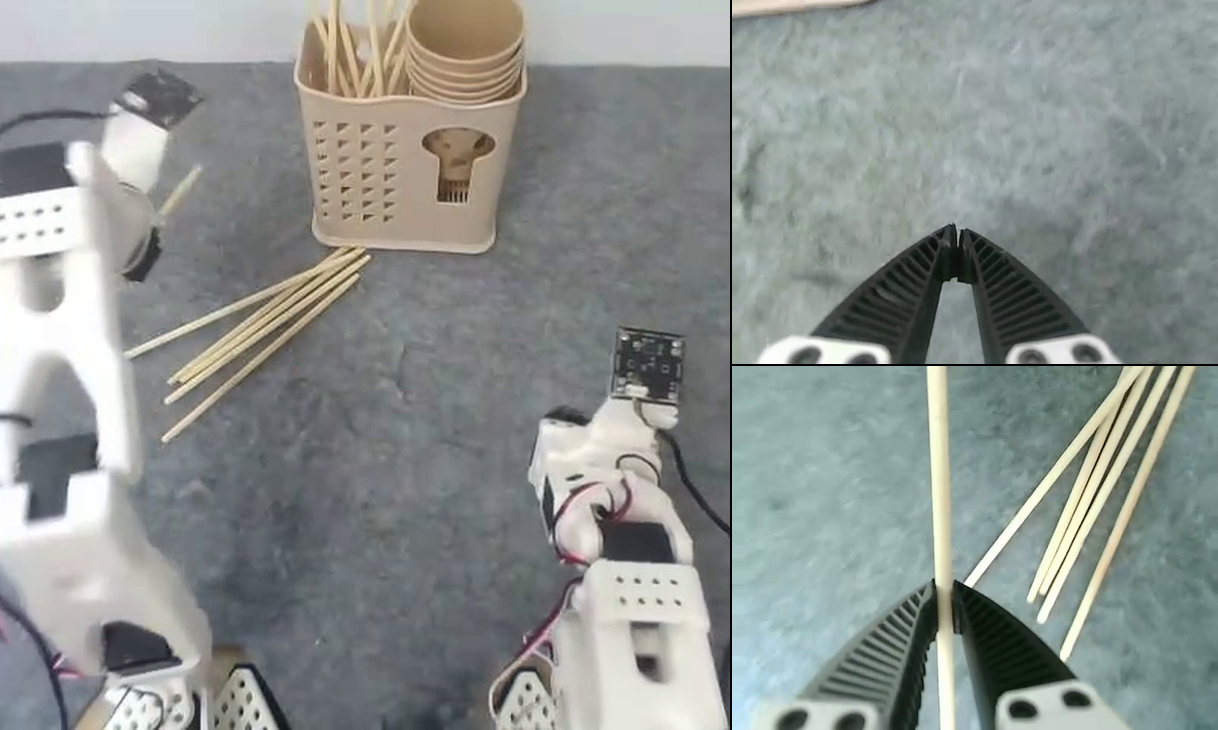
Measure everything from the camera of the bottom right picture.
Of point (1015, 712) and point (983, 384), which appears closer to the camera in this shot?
point (1015, 712)

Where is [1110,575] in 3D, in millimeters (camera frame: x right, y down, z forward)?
(79, 14, 200)

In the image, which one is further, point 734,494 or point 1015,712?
point 734,494

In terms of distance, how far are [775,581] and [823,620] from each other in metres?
0.042

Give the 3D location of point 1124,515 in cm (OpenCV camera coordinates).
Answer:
(8.3, -1.9, 19.0)

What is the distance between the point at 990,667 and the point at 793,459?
0.610ft

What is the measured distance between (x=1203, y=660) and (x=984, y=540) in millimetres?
150

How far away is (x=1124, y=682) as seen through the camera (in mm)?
218

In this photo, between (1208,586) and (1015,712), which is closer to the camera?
(1015,712)

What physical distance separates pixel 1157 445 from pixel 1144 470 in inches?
0.53

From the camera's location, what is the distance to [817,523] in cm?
21.9

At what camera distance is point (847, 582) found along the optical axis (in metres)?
0.226

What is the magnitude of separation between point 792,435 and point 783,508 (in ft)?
0.151

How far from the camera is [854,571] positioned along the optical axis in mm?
223

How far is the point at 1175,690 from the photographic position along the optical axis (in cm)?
21.4

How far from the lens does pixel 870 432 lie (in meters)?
0.198

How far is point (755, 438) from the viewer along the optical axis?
0.210m

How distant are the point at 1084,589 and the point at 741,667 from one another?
258 mm

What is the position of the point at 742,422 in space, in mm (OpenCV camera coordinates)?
(-141, -78, 209)

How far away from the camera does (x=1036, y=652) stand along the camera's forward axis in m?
0.093

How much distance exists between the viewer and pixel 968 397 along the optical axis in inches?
7.30
